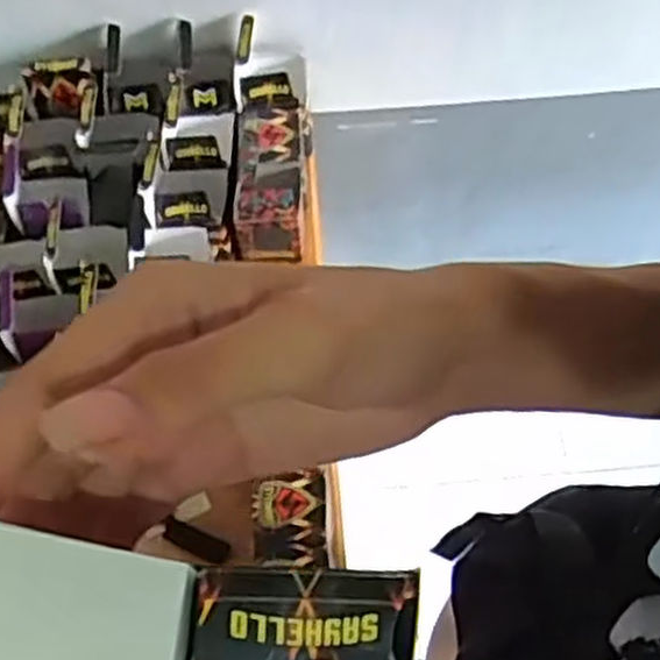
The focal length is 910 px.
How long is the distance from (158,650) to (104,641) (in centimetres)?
1.3

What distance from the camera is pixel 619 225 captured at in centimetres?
118.5

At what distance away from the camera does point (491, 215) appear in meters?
1.172

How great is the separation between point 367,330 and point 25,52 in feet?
2.527

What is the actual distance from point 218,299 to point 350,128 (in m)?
0.805

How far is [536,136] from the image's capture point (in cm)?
104.6

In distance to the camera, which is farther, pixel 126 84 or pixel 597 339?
pixel 126 84

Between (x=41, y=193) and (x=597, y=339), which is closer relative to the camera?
(x=597, y=339)

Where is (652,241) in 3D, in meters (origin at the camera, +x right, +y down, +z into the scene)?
(0.430, -0.115, 1.209)

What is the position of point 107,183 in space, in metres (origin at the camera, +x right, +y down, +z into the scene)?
(-0.206, -0.134, 0.880)

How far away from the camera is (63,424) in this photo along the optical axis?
0.621 ft

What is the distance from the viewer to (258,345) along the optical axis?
21.8cm

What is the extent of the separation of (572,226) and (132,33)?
59.9cm

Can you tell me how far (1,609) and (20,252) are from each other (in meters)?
0.672

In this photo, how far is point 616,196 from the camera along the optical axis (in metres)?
1.138

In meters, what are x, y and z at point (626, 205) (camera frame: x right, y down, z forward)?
(0.374, -0.154, 1.150)

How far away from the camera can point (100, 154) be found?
2.722 feet

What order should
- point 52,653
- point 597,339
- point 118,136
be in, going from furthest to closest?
1. point 118,136
2. point 597,339
3. point 52,653

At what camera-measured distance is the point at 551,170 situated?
109.9 cm

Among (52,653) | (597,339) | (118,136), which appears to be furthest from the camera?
(118,136)

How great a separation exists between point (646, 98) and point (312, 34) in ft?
1.225

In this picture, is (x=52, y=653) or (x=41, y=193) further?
(x=41, y=193)

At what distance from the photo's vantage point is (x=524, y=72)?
958 mm
